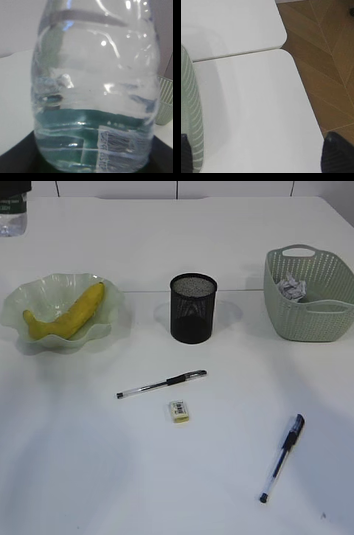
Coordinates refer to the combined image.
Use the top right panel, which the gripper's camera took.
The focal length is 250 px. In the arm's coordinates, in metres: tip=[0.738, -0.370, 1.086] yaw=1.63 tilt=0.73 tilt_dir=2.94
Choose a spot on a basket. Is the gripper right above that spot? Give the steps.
Basket: at (191, 103)
Where the gripper would land: (210, 152)
Offset right in the image ≈ -0.035 m
Offset up in the image ≈ 0.076 m
Image right, in the arm's axes = (cos(yaw), sin(yaw)) = (cos(1.63), sin(1.63)) = (-0.059, 0.998)
Image up, in the arm's axes = (-sin(yaw), cos(yaw)) = (-0.998, -0.059)
Move = offset right × image right + offset up × image up = -0.035 × (-0.059, 0.998) + 0.076 × (-0.998, -0.059) = (-0.074, -0.039) m
Target = tip + move = (0.738, -0.370) + (-0.074, -0.039) = (0.664, -0.409) m
Distance to move = √((-0.074)² + (-0.039)²) = 0.084 m
Lined up (within 0.02 m)? 0.084 ≥ 0.02, so no
